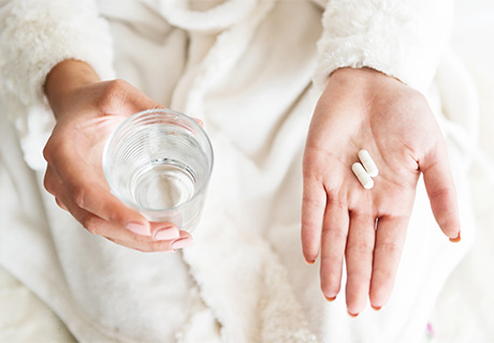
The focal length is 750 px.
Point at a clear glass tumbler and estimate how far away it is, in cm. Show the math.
Pixel: (160, 166)
Edges: (132, 116), (193, 228)
Apparent size = sqrt((193 - 132)^2 + (228 - 116)^2) = 128 px
True size ≈ 8.7 cm
Distance = focal length * true size / apparent size = 750 * 8.7 / 128 = 51.0 cm
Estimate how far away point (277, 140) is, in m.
0.651
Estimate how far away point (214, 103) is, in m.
0.656
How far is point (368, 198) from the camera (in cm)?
57.4
